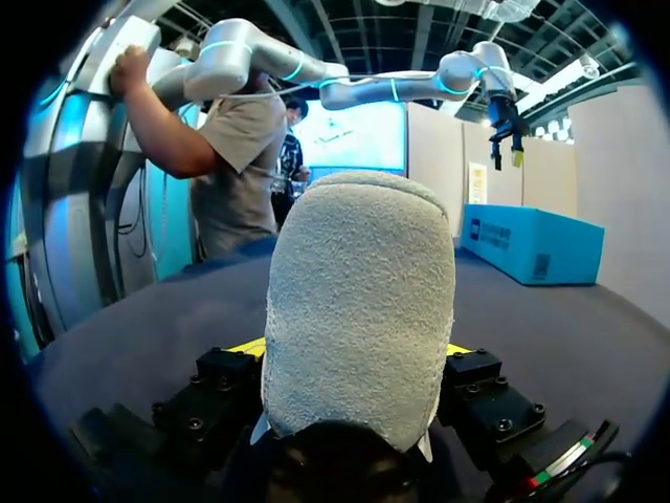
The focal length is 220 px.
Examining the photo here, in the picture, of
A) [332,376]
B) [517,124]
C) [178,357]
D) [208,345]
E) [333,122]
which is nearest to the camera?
[332,376]

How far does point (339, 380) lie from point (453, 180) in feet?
7.340

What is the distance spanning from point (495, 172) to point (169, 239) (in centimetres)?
352.9

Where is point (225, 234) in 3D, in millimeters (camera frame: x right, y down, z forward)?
(-417, -79, 656)

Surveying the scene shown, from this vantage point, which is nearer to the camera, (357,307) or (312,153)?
(357,307)

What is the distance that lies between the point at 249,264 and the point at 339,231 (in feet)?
1.274

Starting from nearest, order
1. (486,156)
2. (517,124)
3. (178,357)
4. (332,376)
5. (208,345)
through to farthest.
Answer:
(332,376) → (178,357) → (208,345) → (517,124) → (486,156)

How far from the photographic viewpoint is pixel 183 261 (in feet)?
6.565

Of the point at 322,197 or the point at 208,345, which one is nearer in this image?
the point at 322,197

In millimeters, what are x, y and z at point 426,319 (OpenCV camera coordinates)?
(24, 19, 63)

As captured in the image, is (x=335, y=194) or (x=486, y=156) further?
(x=486, y=156)

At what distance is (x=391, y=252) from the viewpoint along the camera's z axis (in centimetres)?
6.3

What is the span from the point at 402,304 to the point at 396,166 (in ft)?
6.056

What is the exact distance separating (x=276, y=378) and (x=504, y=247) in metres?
0.486

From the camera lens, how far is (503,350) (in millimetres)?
156

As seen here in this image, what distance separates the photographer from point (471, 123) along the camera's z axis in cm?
174.6

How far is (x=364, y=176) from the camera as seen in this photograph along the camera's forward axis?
0.225 feet

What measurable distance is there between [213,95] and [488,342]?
0.629m

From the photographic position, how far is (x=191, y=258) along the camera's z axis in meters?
2.128

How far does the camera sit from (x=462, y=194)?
6.372ft

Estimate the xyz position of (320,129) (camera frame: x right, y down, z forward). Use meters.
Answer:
(-0.246, -1.090, 1.642)

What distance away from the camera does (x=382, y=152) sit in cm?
167.3

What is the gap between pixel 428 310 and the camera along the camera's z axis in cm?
6.4
